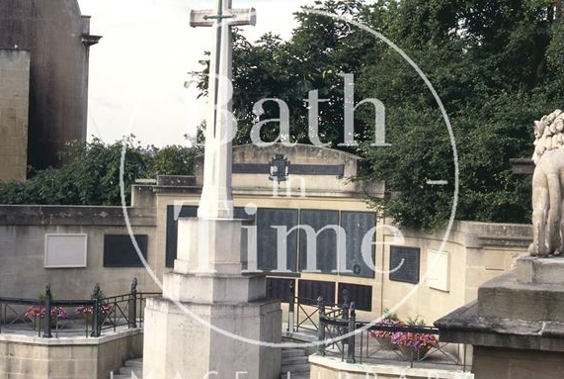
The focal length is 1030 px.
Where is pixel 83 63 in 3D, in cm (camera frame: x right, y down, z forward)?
(-691, -437, 3584)

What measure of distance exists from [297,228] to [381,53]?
7.47m

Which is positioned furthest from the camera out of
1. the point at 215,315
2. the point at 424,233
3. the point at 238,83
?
the point at 238,83

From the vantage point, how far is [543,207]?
6.88 meters

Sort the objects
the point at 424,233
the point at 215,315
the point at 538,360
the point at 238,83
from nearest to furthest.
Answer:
the point at 538,360 → the point at 215,315 → the point at 424,233 → the point at 238,83

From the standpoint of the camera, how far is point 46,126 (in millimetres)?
35122

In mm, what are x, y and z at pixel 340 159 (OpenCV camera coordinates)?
(1322, -672, 23307)

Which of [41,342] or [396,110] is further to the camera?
[396,110]

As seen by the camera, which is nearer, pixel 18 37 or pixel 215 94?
pixel 215 94

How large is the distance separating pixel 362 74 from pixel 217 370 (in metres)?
14.1

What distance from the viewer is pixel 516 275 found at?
270 inches

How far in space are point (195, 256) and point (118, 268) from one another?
785 cm

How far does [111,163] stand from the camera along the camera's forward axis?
90.1 feet

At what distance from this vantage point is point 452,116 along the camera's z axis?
23.4 meters

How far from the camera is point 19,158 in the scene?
3309cm

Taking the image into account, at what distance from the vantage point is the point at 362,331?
58.1ft

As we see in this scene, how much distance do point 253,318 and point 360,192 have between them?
6.31 metres

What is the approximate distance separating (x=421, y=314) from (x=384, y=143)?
12.7ft

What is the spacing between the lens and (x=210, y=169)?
1804cm

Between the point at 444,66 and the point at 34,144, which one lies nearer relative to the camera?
the point at 444,66

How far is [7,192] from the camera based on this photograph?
27.3m

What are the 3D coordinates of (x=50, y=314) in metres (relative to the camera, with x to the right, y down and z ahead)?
(-4.42, 2.38, 19.66)

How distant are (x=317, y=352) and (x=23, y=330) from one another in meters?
6.93
